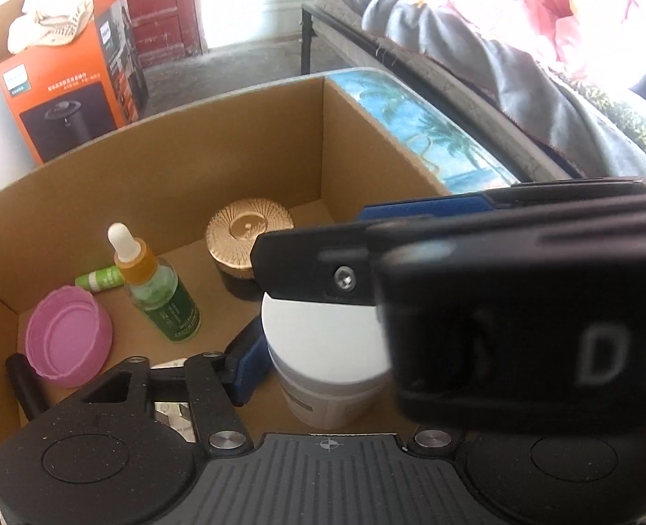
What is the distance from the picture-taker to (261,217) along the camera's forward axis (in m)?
0.210

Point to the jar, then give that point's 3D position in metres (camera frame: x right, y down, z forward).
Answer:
(329, 360), at (0.002, 0.028, 0.098)

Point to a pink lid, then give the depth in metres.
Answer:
[67,344], 0.183 metres

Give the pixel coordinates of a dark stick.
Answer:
[23, 383]

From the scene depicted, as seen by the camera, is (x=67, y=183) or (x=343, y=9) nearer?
(x=67, y=183)

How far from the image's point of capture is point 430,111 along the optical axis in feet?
1.238

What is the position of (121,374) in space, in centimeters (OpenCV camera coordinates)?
(-5.7, 3.2, 8.3)

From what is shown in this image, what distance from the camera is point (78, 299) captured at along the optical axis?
0.198 meters

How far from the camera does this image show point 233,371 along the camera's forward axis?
0.099 m

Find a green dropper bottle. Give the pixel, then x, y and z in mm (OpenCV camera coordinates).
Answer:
(158,290), at (-85, 14, 165)

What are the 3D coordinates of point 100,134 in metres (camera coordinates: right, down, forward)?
(-0.763, -0.431, 0.952)

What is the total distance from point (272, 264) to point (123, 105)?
1207 millimetres

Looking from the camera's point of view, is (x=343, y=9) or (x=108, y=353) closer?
(x=108, y=353)

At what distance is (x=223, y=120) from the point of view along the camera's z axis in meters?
0.188

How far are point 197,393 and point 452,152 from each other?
1.100 feet

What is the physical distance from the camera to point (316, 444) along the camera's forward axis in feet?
0.200

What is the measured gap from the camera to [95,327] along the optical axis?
0.191m

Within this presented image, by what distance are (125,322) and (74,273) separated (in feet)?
0.192

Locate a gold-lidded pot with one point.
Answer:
(249,240)

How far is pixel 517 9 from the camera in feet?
1.516

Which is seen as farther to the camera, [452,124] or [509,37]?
[509,37]

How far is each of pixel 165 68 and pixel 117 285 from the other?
1681 millimetres

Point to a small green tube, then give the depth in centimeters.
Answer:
(97, 278), 21.4 centimeters
